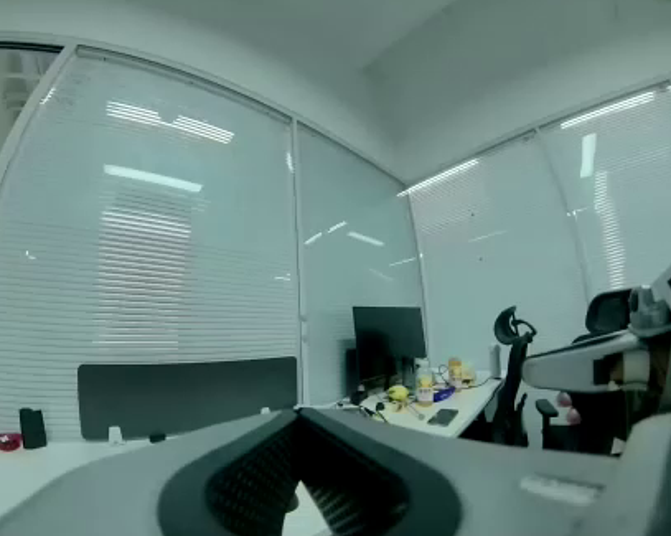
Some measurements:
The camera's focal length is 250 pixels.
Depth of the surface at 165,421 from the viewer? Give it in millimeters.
586

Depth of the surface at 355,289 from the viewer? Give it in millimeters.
1403

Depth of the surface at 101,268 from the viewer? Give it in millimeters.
584

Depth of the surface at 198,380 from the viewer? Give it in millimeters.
699

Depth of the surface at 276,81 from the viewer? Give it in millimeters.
1392

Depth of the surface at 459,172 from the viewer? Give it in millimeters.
1855

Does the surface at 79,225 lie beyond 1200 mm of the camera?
no

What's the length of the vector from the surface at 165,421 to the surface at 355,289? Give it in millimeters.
1102

